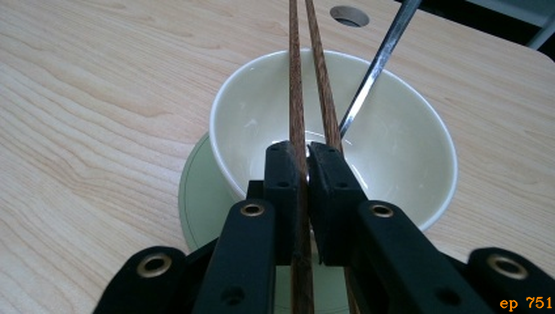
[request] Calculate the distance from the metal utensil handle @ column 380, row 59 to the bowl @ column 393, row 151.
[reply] 5.6 cm
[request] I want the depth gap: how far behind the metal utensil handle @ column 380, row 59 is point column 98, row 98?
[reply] 5.2 cm
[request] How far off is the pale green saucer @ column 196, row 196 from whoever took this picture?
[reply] 17.8 cm
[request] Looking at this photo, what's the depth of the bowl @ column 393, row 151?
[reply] 17.6 cm
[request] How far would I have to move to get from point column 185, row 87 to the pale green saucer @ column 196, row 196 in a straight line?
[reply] 10.8 cm
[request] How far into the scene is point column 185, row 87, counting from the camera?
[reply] 24.0 cm
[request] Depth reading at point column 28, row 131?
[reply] 19.6 cm
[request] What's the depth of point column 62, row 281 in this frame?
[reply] 14.6 cm
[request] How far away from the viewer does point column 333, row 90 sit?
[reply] 18.6 cm
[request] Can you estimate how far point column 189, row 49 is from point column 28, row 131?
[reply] 14.4 cm
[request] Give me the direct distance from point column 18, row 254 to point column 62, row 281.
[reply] 3.0 cm
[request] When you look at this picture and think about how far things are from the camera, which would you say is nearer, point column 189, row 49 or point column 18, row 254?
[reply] point column 18, row 254
